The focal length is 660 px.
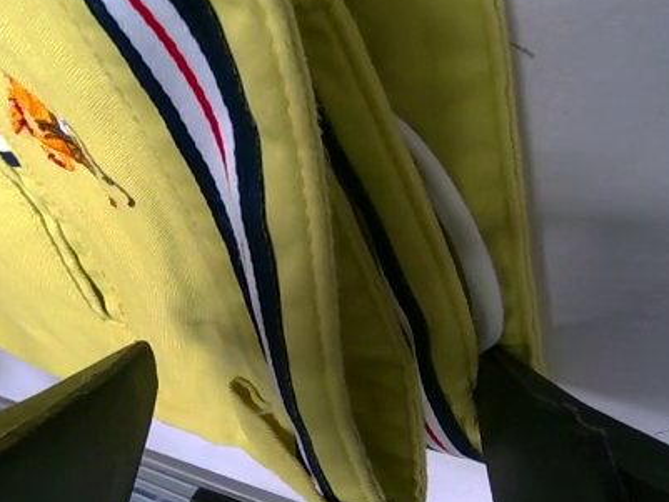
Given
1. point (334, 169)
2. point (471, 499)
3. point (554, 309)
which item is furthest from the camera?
point (471, 499)

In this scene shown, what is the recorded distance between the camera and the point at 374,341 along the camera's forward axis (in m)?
0.12

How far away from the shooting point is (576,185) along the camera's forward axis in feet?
0.35

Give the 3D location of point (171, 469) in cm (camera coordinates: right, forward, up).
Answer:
(-10.1, 39.5, -13.5)

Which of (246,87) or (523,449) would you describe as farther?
(523,449)

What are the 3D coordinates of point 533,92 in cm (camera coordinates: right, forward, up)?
(3.0, 10.0, 2.4)

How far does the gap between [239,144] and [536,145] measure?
0.158 feet

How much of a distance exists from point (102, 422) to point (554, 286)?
8.7cm

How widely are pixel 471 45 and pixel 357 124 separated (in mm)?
20

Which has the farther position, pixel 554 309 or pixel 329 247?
pixel 554 309

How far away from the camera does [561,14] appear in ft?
0.29

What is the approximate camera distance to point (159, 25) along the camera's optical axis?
0.276 ft

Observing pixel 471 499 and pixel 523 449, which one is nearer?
pixel 523 449

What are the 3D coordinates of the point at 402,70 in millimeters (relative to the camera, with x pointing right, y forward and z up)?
(11, 102, 28)

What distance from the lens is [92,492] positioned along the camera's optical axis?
0.358 ft

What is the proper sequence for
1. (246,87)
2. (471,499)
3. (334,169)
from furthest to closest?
(471,499) > (334,169) > (246,87)

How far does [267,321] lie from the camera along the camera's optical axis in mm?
111

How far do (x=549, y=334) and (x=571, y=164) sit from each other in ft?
0.14

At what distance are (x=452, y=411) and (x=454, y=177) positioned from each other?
0.06 m

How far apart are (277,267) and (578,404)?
0.06 metres

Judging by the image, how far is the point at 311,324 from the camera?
4.19 inches

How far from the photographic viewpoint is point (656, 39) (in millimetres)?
85

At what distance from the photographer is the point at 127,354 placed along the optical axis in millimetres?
136
